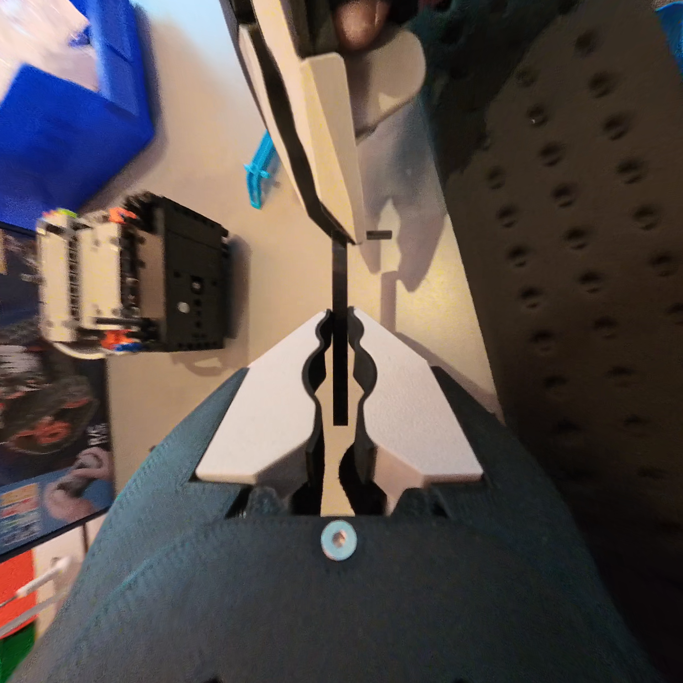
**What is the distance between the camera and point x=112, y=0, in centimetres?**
It's roughly 28.8 cm from the lens.

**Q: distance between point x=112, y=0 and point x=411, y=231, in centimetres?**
Around 39.9 cm.

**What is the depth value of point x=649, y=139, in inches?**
I'd estimate 4.8 in.

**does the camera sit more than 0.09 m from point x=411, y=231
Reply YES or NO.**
YES

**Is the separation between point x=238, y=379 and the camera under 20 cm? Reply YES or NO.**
YES

